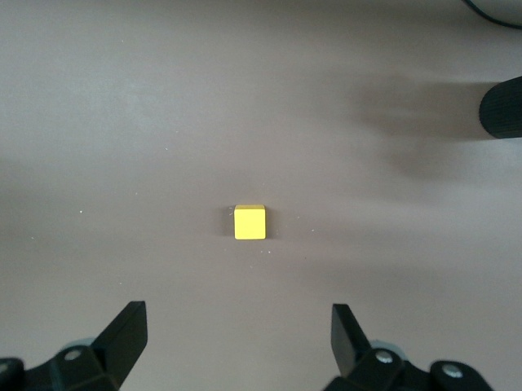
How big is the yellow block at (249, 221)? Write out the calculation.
True size ≈ 5.4 cm
Edge pixels: (249, 205), (249, 239)
Size in the image = 239 − 205 = 34 px
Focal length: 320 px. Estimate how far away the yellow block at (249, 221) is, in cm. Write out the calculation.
Depth = focal length × true size ÷ size in the image = 320 × 5.4 ÷ 34 = 50.8 cm
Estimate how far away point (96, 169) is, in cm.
54.7
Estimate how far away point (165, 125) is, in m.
0.537
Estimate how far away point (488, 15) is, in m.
0.515
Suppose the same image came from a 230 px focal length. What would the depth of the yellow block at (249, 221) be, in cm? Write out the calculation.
Depth = focal length × true size ÷ size in the image = 230 × 5.4 ÷ 34 = 36.5 cm
